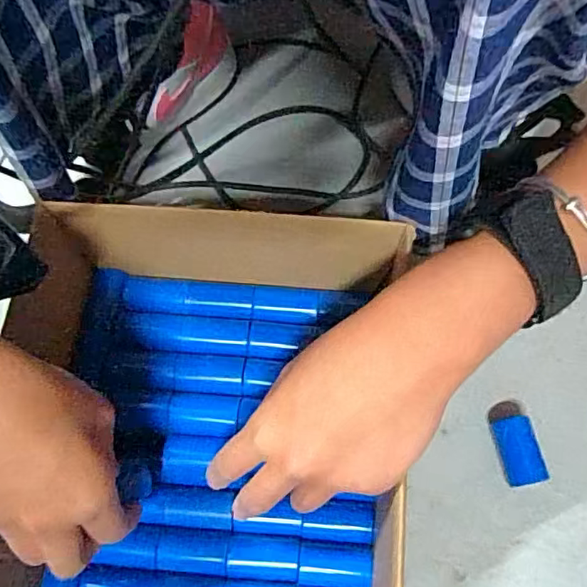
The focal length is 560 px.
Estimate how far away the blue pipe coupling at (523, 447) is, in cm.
38.2
